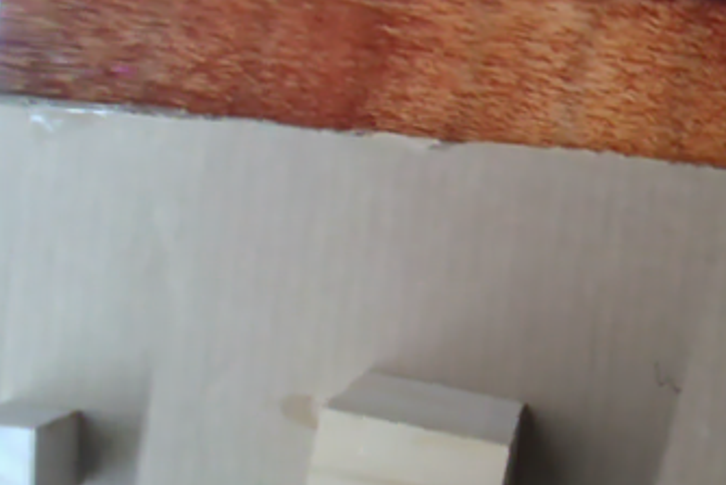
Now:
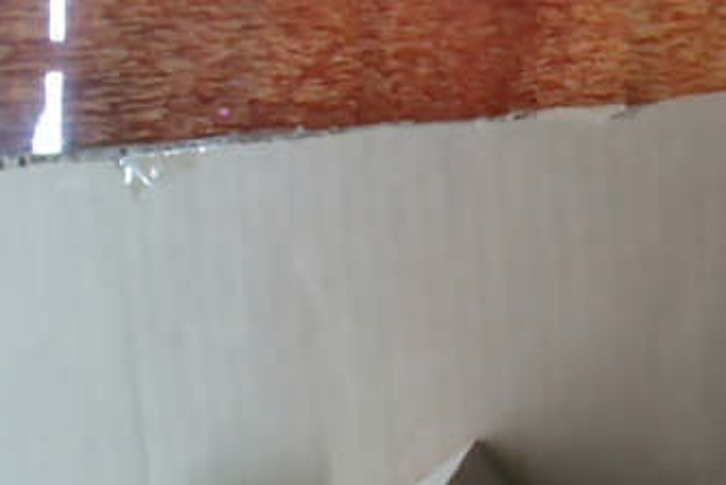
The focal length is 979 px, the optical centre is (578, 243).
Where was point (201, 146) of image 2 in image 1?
[99, 110]
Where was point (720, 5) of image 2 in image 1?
[525, 80]
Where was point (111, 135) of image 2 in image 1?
[26, 87]
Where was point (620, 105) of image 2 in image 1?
[437, 139]
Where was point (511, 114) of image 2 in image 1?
[353, 130]
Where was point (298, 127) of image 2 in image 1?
[182, 109]
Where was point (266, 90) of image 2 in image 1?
[161, 75]
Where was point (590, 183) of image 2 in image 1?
[404, 194]
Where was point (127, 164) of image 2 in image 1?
[35, 112]
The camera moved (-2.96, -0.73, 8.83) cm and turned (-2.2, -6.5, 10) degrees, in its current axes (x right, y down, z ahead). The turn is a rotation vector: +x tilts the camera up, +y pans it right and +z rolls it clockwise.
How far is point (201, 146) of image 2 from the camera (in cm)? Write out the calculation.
Same point in image 1: (99, 110)
Lens distortion: small
Corrected for the turn = (99, 110) rotated by (2.2, 6.5, -10) degrees = (210, 151)
Parallax in x = 210 - 201 = 9 px, too small to triangulate
Depth by eye ≈ 29.0 cm
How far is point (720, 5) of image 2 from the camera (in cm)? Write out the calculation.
Same point in image 1: (525, 80)
Lens distortion: small
Corrected for the turn = (525, 80) rotated by (2.2, 6.5, -10) degrees = (605, 44)
Parallax in x = 605 - 720 = -115 px
Pixels from centre = 605 - 578 = 27 px
Depth = (focal length · move right - pixels from centre · move ahead) / parallax = (979 · (-2.96) - 27 · 8.83) / (-115) = (-2897.84 - 238.41) / (-115) = -3136.25 / (-115) = 27.3 cm
